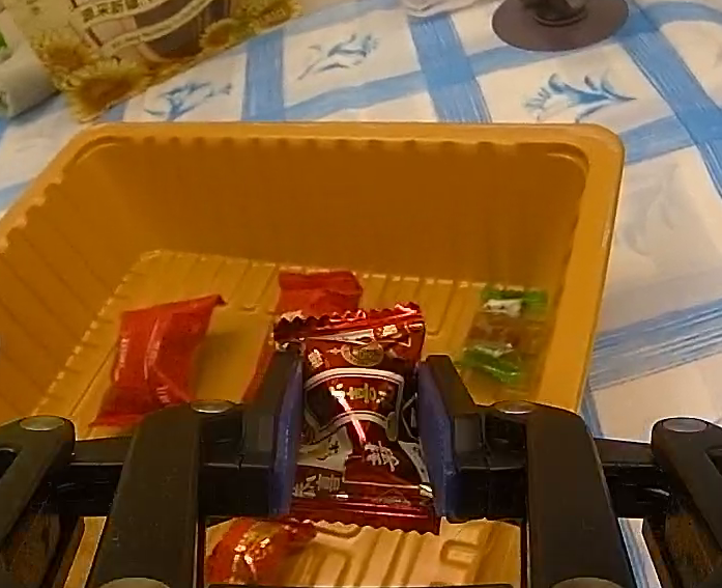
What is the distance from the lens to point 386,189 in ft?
1.043

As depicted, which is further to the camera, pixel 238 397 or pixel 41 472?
pixel 238 397

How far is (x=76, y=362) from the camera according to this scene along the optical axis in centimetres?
35.8

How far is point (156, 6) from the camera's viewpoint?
1.621 ft

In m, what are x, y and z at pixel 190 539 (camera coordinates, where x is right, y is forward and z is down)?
(-0.016, 0.069, 0.023)

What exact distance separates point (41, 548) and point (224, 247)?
30.8cm

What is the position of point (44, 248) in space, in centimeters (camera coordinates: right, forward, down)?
(-15.2, 35.2, -1.9)

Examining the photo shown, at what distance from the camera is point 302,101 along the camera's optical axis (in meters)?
0.464

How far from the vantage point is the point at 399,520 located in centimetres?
12.6

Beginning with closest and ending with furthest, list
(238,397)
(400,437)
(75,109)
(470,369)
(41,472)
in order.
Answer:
(41,472) < (400,437) < (470,369) < (238,397) < (75,109)

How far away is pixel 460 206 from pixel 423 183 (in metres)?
0.018

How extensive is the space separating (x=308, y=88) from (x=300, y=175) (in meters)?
0.161

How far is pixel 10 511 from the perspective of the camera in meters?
0.071

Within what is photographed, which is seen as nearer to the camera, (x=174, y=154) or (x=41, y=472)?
(x=41, y=472)

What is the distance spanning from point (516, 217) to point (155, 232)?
19.1 cm

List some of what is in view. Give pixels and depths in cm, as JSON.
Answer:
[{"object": "crinkly dark-red foil candy", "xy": [359, 404], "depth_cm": 13.4}]

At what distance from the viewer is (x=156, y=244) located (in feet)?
1.297

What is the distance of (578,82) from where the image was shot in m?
0.404
